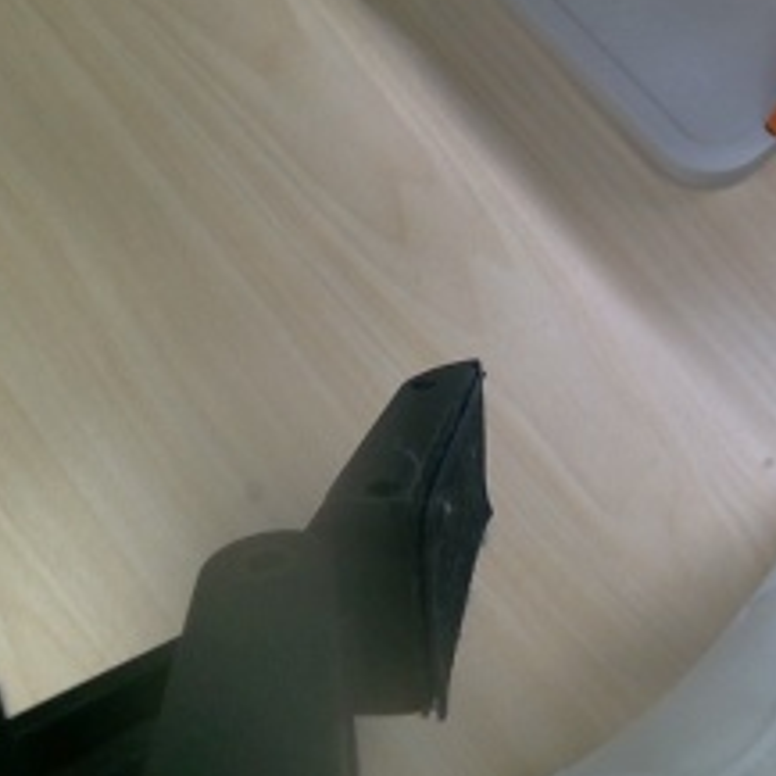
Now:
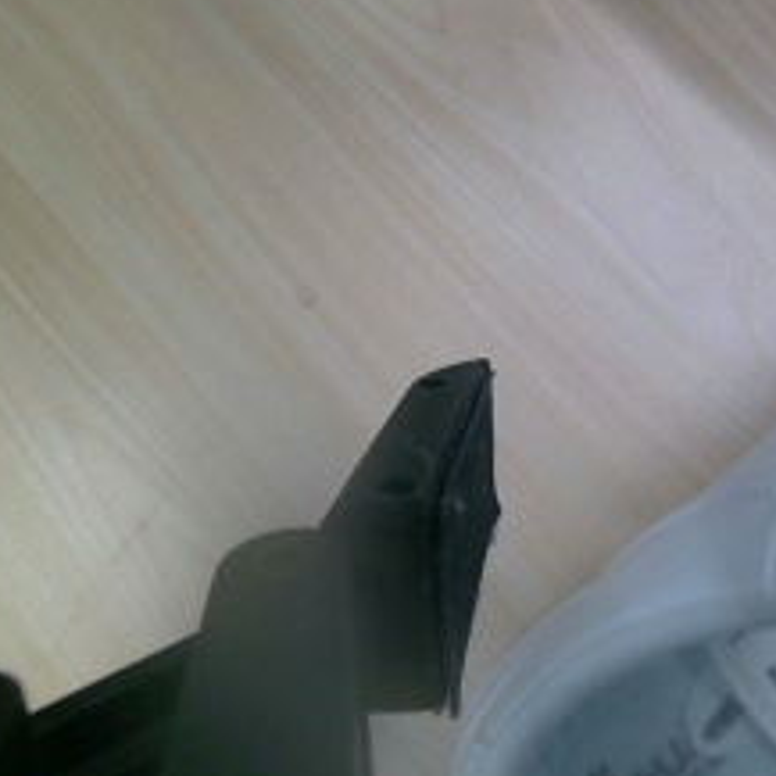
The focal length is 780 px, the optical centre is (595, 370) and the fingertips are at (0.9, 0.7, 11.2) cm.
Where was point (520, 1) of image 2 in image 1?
[477, 217]
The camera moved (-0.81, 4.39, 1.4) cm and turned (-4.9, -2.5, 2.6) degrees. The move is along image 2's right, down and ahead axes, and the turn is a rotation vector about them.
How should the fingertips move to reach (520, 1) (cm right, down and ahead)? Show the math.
In image 1: (477, 217)
Lens distortion: small
Without the rotation = (477, 217) rotated by (4.9, 2.5, -2.6) degrees = (501, 152)
Disparity in y = 152 - 1 = 151 px
Pixels from centre = 152 - 370 = -218 px
Depth = (focal length * move down - pixels from centre * move ahead) / disparity = (780 * 4.39 - (-218) * 1.4) / 151 = (3424.2 - (-305.2)) / 151 = 3729.4 / 151 = 24.7 cm
Right of the camera = (x - centre x) * depth / focal length = (520 - 595) * 24.7 / 780 = -2.4 cm
Down from the camera = (y - centre y) * depth / focal length = (1 - 370) * 24.7 / 780 = -11.7 cm
Offset = (right, down, depth) - fingertips = (-2.4, -11.7, 24.7) - (0.9, 0.7, 11.2) = (-3.3, -12.4, 13.5) cm
Between the fingers? no
